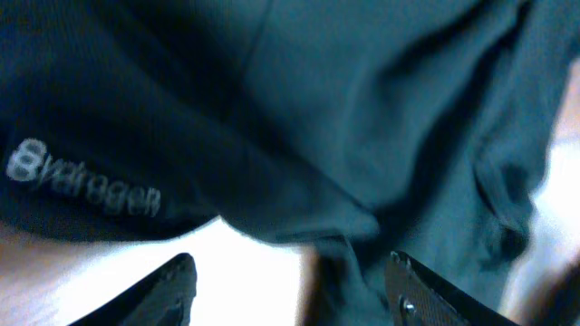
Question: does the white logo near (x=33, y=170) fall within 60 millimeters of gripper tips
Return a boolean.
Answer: false

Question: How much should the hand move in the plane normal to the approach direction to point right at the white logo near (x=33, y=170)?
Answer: left: 78 millimeters; up: 31 millimeters

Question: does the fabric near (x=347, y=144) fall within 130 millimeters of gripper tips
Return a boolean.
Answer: true

